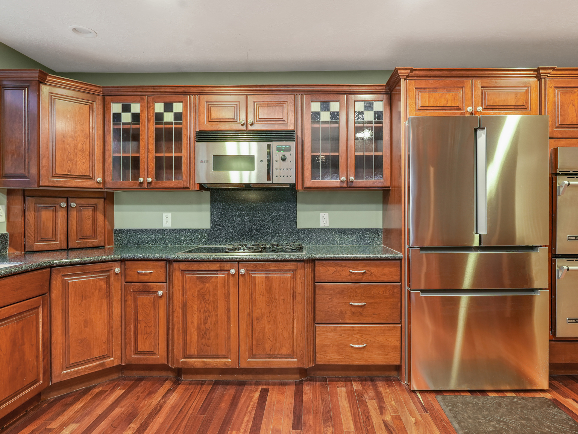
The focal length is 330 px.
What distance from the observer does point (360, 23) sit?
2.10 metres

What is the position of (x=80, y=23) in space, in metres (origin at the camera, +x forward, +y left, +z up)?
(2.18, 1.33, 1.23)

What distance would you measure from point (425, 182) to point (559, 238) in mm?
1002

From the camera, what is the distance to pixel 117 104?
261 centimetres

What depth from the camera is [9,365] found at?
71.9 inches

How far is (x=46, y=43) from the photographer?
244 centimetres

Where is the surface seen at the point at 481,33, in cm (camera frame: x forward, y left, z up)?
(219, -131, 124)

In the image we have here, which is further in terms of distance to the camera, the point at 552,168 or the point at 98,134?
the point at 98,134

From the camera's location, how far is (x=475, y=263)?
2.05 m

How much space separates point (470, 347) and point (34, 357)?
2632 mm

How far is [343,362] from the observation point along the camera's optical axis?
7.35ft

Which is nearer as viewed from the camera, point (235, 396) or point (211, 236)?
point (235, 396)

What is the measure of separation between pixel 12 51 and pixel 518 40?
12.0 ft

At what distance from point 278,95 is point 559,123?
1981 mm

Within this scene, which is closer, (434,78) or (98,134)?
(434,78)

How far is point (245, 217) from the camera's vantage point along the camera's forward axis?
113 inches

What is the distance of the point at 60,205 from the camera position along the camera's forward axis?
8.66 feet

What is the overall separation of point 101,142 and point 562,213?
131 inches

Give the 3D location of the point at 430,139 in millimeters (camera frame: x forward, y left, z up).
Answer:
(2057, -899, 487)

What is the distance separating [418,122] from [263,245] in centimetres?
146

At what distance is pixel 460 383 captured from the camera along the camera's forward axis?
2073 mm
